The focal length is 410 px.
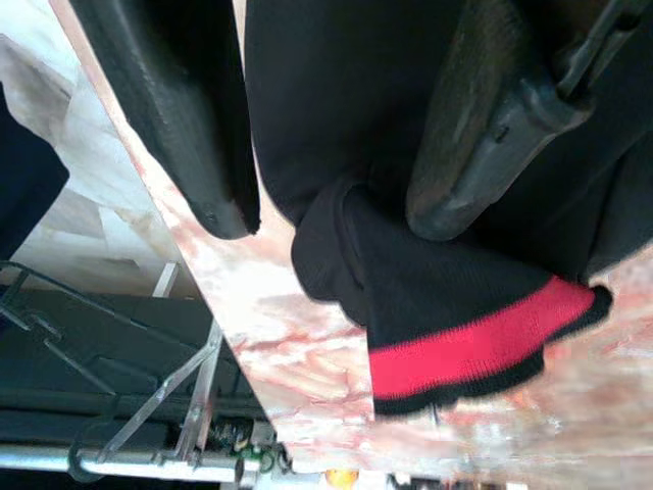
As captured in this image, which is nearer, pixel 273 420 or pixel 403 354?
pixel 403 354

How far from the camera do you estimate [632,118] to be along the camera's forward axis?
120 millimetres

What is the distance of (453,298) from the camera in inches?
4.05

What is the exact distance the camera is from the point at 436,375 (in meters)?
0.104

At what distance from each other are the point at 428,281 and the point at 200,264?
0.160 m

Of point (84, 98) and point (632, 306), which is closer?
point (632, 306)

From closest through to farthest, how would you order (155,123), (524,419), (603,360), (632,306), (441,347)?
(155,123)
(441,347)
(632,306)
(603,360)
(524,419)

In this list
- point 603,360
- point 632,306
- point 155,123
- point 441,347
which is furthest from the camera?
point 603,360

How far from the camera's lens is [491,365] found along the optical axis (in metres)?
0.101

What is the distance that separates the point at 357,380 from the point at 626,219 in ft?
0.814

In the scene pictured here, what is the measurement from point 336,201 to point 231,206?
60 mm

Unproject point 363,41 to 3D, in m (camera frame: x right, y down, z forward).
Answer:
(0.010, -0.059, 0.114)

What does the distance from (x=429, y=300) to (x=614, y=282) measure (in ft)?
0.453

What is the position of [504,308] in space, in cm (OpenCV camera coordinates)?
(4.5, 1.5, 10.2)

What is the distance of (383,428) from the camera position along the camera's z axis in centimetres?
44.8

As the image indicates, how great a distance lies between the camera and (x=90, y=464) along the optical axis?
1.462ft

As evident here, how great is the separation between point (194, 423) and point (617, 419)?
42.4 cm

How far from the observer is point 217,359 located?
20.30 inches

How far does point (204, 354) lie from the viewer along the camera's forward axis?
0.507 metres

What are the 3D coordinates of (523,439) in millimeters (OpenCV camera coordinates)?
(216, 207, 441)

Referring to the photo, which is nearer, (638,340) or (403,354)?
(403,354)

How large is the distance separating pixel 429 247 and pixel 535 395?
307 mm

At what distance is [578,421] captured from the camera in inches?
15.05
